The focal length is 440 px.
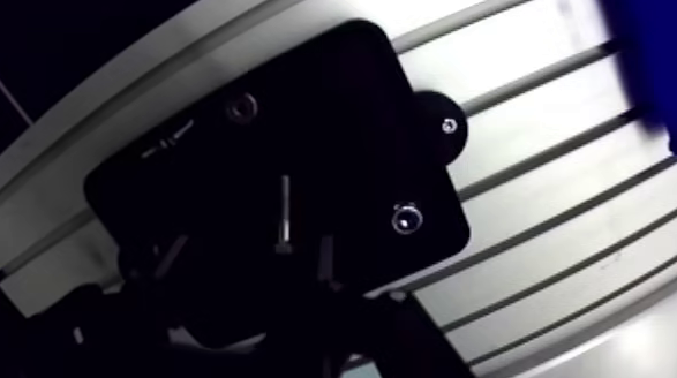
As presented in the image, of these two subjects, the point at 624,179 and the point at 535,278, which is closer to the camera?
the point at 624,179

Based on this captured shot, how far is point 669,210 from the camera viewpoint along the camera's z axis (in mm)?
276

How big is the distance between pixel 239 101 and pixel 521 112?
164mm

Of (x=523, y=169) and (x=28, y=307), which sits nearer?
(x=523, y=169)

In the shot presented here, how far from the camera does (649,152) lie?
0.256 metres

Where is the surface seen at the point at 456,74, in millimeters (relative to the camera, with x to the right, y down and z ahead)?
(66, -65, 237)

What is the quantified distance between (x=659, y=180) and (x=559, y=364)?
0.579 ft

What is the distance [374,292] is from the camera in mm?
292

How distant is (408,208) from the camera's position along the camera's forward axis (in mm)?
253

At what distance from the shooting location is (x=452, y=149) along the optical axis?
24.4 centimetres

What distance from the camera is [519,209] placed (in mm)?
272

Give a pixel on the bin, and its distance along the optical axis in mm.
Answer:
(662, 61), 205 mm

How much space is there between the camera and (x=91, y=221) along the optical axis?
0.270 metres

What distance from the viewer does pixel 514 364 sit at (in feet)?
1.093

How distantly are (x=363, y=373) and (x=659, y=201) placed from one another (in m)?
0.270

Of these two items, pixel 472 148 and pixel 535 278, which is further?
pixel 535 278

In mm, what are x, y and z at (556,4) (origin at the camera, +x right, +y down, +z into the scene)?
(126, -109, 219)

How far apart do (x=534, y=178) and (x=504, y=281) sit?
0.080 m
